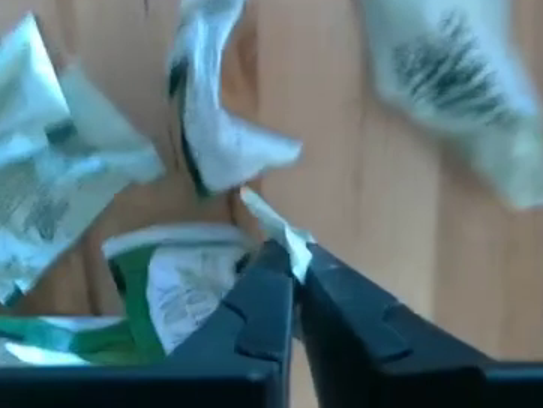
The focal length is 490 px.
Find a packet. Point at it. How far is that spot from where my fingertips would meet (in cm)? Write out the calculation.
Where the fingertips would meet: pixel (297, 260), depth: about 10.9 cm
Packet: pixel (450, 77), depth: about 11.1 cm
Ahead = object depth - fingertip depth = 11.1 - 10.9 = 0.2 cm
Right of the fingertips: about 3.5 cm
Down from the fingertips: about -4.1 cm
Total distance = sqrt(ahead^2 + right^2 + down^2) = sqrt(0.2^2 + 3.5^2 + (-4.1)^2) = 5.4 cm
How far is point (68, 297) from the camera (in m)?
0.13
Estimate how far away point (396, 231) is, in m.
0.12
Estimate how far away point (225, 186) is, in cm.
11.5
